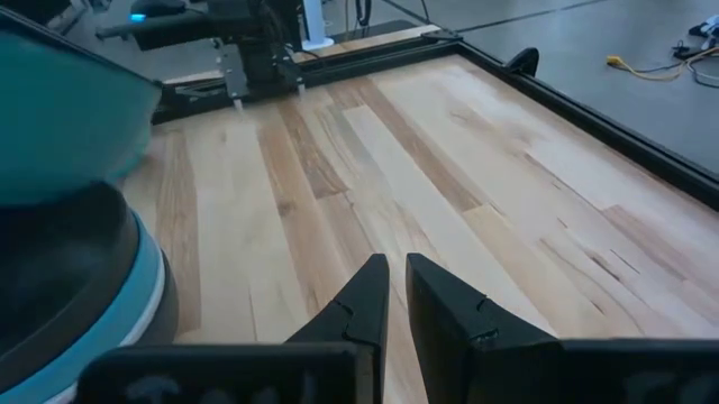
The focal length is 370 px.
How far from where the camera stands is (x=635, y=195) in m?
0.379

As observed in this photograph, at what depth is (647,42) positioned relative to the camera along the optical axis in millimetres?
2847

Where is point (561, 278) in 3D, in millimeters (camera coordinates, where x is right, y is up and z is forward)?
(174, -65, 313)

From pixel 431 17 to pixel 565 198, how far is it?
148.14 inches

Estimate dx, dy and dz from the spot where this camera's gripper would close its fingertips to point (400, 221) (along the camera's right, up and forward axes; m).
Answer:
(0.031, 0.000, 0.268)

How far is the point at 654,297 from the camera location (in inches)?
11.55

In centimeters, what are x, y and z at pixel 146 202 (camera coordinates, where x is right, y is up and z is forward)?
(-25.6, 0.1, 43.3)

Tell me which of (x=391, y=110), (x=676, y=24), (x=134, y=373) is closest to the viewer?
(x=134, y=373)

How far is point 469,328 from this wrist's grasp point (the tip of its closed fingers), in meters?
0.046

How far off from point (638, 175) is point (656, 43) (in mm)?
3368

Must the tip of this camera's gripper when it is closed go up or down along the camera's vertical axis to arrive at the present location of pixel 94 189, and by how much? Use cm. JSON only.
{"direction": "up", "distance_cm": 2.8}

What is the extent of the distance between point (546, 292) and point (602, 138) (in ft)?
0.855

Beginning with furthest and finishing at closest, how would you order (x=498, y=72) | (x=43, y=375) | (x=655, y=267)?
1. (x=498, y=72)
2. (x=655, y=267)
3. (x=43, y=375)

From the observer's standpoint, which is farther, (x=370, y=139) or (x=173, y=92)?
(x=173, y=92)

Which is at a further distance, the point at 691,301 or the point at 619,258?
the point at 619,258

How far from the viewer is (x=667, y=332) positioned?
0.892 ft

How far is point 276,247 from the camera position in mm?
365

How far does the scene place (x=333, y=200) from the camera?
411 mm

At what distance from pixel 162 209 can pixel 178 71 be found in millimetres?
543

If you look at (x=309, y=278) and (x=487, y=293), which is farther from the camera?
(x=309, y=278)

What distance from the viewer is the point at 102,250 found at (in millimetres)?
205

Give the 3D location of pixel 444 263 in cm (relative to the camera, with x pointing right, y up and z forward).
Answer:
(7.7, -5.5, 33.4)

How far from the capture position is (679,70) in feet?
8.145

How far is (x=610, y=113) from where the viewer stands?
214.7 centimetres

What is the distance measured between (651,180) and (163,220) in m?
0.543

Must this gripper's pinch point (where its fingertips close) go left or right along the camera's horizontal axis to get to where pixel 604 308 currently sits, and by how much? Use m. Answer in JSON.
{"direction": "right", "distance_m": 0.186}

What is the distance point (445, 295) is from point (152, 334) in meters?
0.207
